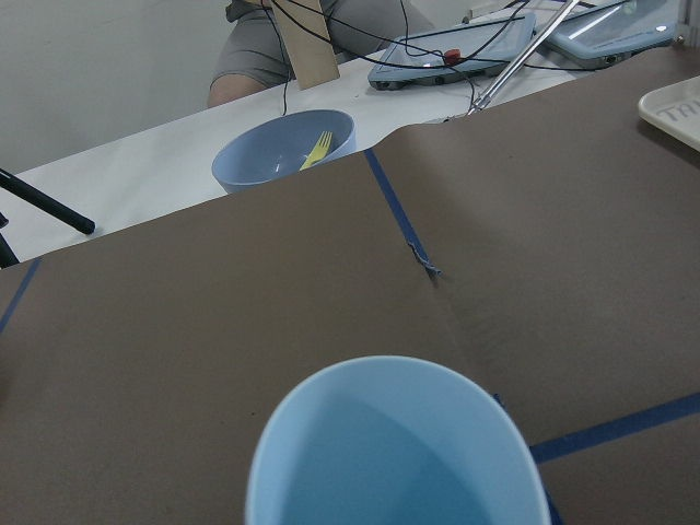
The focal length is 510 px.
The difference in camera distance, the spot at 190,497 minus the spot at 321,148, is -0.43 metres.
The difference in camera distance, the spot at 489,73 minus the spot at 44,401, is 0.48 metres.
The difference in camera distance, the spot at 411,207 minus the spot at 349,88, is -0.57 metres.
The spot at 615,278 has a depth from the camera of 0.34 metres.
